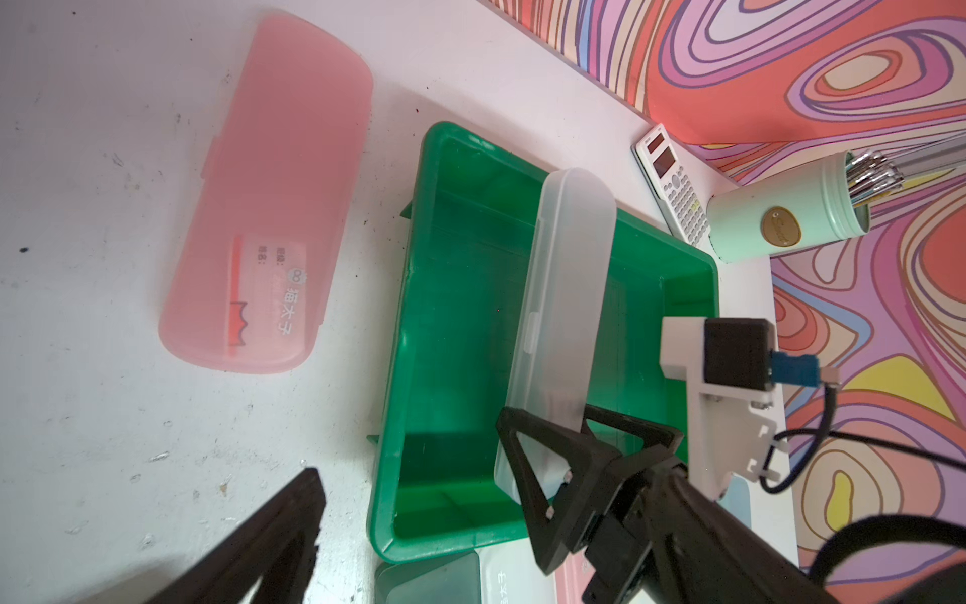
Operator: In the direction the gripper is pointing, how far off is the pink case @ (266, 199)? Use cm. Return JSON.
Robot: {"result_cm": 14.5}
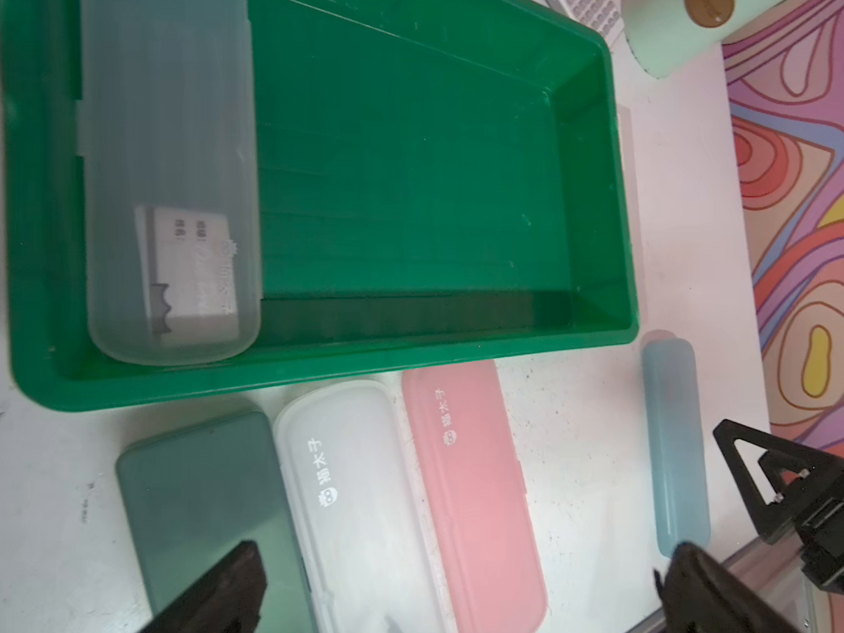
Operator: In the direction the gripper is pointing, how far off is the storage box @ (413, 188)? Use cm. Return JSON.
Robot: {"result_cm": 26.0}
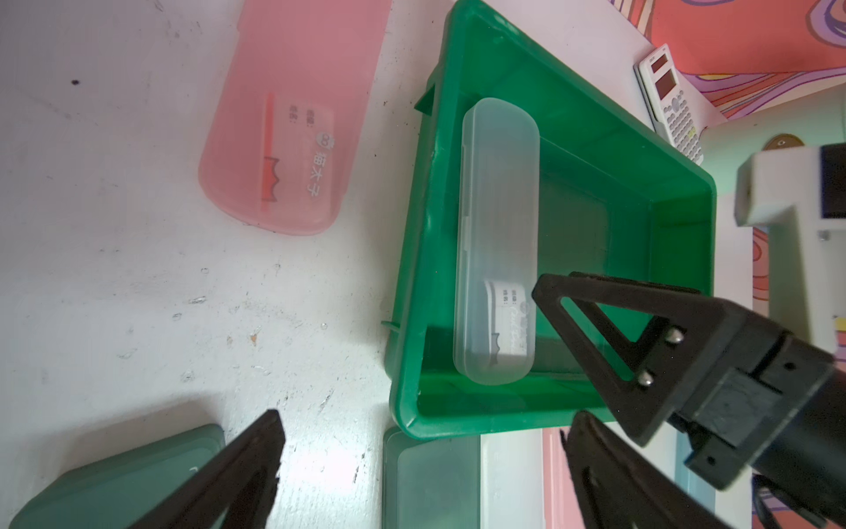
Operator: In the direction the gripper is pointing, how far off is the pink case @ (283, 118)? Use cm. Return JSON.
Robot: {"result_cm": 12.4}
